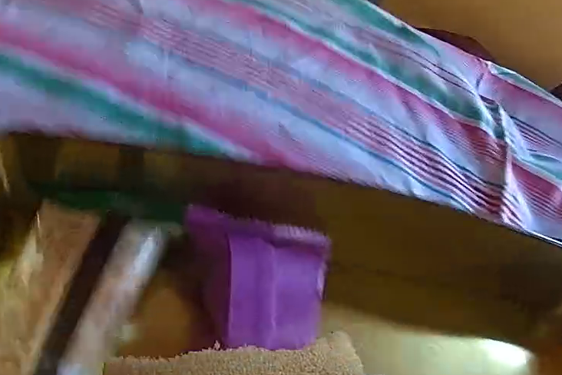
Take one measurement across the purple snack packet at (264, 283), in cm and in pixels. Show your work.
Physical size ≈ 3.9 cm
Endpoints: (204, 275), (322, 292)
Size in pixels = √((322 - 204)² + (292 - 275)²) = 119 px
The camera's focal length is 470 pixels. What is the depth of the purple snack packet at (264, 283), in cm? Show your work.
Distance = focal length · physical size / size in pixels = 470 · 3.9 / 119 = 15.4 cm
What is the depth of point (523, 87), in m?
0.37
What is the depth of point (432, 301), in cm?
20.4
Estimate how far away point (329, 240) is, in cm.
17.9
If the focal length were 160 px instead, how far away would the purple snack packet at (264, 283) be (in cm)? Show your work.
Distance = focal length · physical size / size in pixels = 160 · 3.9 / 119 = 5.2 cm
